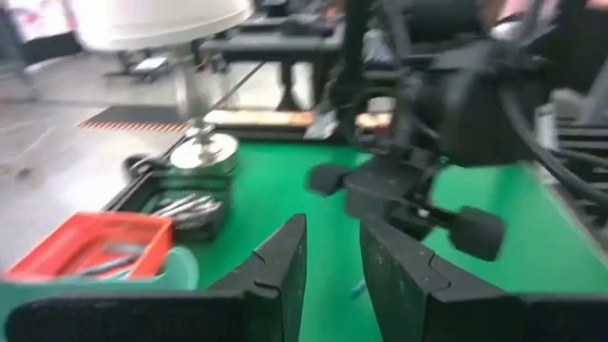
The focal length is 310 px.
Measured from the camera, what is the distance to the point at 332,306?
0.360 m

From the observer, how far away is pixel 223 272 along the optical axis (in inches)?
16.10

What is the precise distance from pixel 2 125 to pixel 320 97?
359.2 centimetres

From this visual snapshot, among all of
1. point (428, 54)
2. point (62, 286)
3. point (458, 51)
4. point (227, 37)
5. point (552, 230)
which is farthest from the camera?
point (227, 37)

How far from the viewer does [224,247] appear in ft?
1.464

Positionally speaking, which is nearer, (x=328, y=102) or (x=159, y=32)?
(x=159, y=32)

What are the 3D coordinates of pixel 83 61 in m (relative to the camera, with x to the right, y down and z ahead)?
(-3.505, -1.764, 4.765)

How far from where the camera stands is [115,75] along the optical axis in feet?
13.509

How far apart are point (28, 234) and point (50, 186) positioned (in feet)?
1.638

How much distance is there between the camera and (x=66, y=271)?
0.408 metres

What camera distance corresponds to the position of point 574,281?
14.60 inches

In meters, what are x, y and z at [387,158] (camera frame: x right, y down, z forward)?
(0.072, -0.014, 0.276)

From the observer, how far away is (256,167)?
0.619 metres

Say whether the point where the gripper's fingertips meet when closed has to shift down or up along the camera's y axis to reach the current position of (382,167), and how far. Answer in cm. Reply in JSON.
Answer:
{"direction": "up", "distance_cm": 2.4}

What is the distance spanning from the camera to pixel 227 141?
64.7 centimetres

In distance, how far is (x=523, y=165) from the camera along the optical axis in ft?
1.913

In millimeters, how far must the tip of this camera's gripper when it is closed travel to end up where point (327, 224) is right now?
372

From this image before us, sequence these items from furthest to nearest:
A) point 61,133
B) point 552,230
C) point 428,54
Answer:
point 61,133 → point 552,230 → point 428,54

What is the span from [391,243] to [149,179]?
1.723ft

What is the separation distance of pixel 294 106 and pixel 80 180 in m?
1.783

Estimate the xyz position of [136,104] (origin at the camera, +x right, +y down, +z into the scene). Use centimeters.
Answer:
(-182.6, -74.8, 327.2)

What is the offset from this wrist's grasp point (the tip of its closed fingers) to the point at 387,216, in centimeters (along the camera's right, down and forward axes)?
(5.1, 1.3, 12.4)

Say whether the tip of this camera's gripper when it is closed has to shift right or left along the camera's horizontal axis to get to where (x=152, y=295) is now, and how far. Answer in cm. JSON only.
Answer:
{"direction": "left", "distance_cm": 2.8}

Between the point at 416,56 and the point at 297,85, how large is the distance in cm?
324.8

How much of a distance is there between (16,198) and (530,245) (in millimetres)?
2717

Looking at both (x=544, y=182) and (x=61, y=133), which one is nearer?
(x=544, y=182)

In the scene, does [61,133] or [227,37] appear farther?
[61,133]
